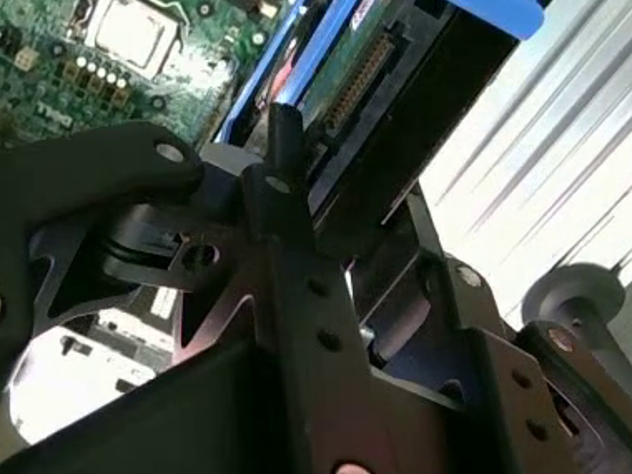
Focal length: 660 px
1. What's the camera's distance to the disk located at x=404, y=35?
0.123 m or so.
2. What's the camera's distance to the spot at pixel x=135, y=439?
0.067 m or so.
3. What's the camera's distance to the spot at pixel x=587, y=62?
0.445 m or so.
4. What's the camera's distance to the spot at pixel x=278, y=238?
0.100 m or so.
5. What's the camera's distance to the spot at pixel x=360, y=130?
0.131 m or so.
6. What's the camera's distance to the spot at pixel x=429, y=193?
0.503 m or so.
